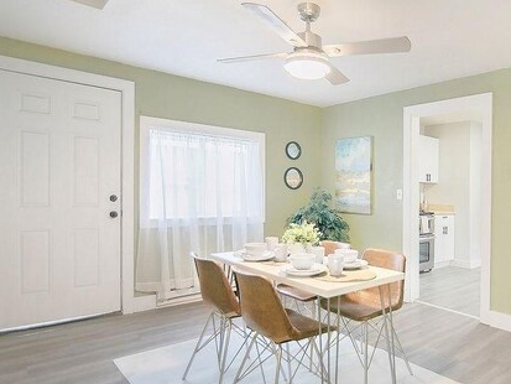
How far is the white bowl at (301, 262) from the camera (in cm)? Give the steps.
Opposite edges: (290, 261), (314, 261)
True span ~ 13.2 cm
Span in pixels = 314 - 290 = 24 px
Focal length ~ 380 px
Distance from the camera = focal length * true span / span in pixels = 380 * 13.2 / 24 = 209.0 cm
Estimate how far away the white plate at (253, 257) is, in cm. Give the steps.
Opposite edges: (234, 254), (274, 255)
True span ~ 25.6 cm
Span in pixels = sqrt((274 - 234)**2 + (255 - 254)**2) = 40 px
Distance from the camera = focal length * true span / span in pixels = 380 * 25.6 / 40 = 243.2 cm
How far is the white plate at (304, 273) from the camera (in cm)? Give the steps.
Opposite edges: (281, 271), (326, 269)
True span ~ 23.9 cm
Span in pixels = sqrt((326 - 281)**2 + (271 - 269)**2) = 45 px
Distance from the camera = focal length * true span / span in pixels = 380 * 23.9 / 45 = 201.8 cm
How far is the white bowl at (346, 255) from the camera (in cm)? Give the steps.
Opposite edges: (335, 253), (358, 252)
True span ~ 13.6 cm
Span in pixels = sqrt((358 - 335)**2 + (253 - 252)**2) = 23 px
Distance from the camera = focal length * true span / span in pixels = 380 * 13.6 / 23 = 224.7 cm
